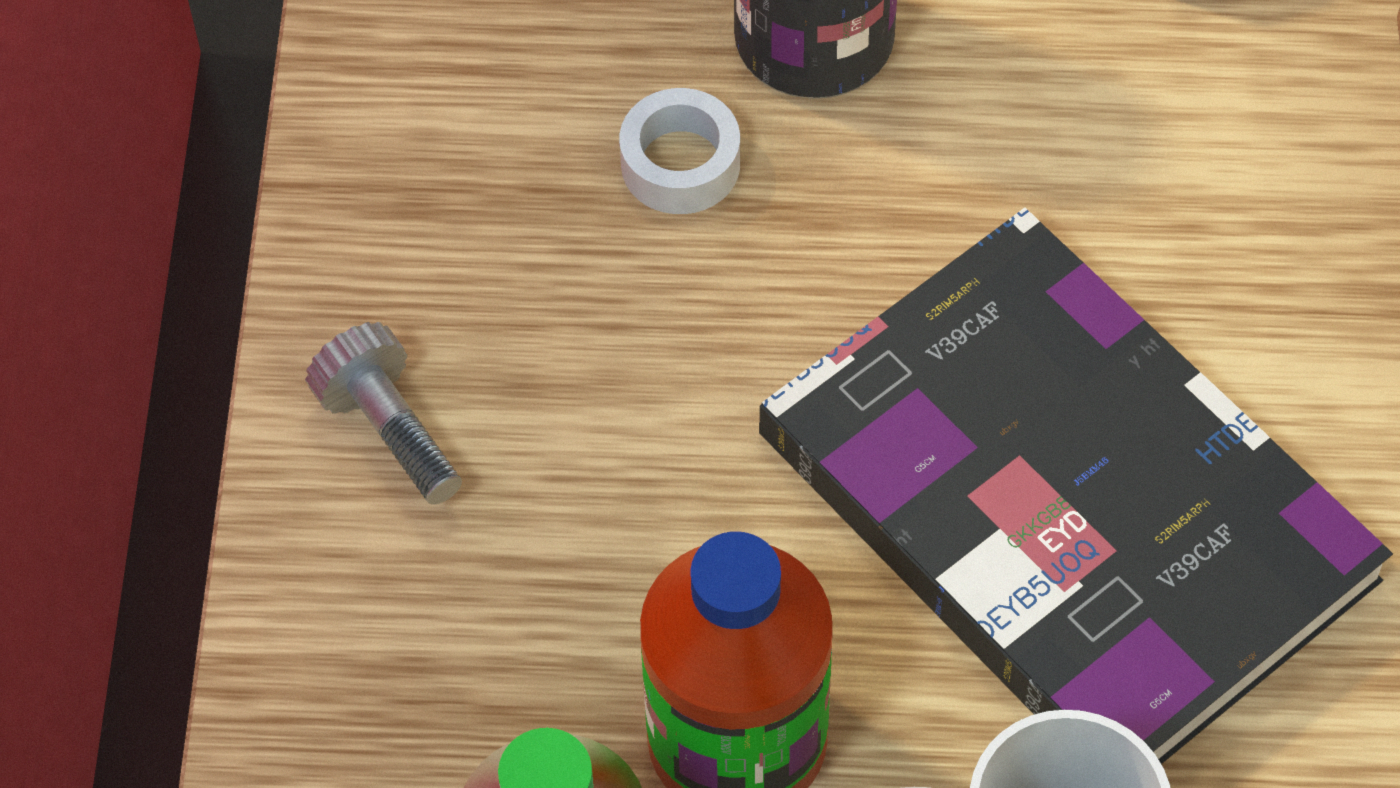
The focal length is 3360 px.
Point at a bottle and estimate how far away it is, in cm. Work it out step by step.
Position in the image: (736, 667)
Edge pixels: (642, 659), (831, 659)
Size in the image = 831 - 642 = 189 px
Physical size ≈ 6.4 cm
Distance from the camera = focal length · physical size / size in the image = 3360 · 6.4 / 189 = 113.8 cm
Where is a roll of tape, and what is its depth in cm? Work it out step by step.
Position in the image: (675, 118)
Edge pixels: (679, 88), (679, 213)
Size in the image = 213 - 88 = 125 px
Physical size ≈ 5.2 cm
Distance from the camera = focal length · physical size / size in the image = 3360 · 5.2 / 125 = 139.8 cm
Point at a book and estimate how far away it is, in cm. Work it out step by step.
Position in the image: (1072, 492)
Edge pixels: (893, 306), (1260, 682)
Size in the image = √((1260 - 893)² + (682 - 306)²) = 525 px
Physical size ≈ 20.0 cm
Distance from the camera = focal length · physical size / size in the image = 3360 · 20.0 / 525 = 128.0 cm
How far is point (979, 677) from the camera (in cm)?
124.0
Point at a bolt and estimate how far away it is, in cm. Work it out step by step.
Position in the image: (371, 389)
Edge pixels: (335, 338), (448, 497)
Size in the image = √((448 - 335)² + (497 - 338)²) = 195 px
Physical size ≈ 7.5 cm
Distance from the camera = focal length · physical size / size in the image = 3360 · 7.5 / 195 = 129.2 cm
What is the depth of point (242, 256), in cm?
212.1
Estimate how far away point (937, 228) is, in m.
1.337
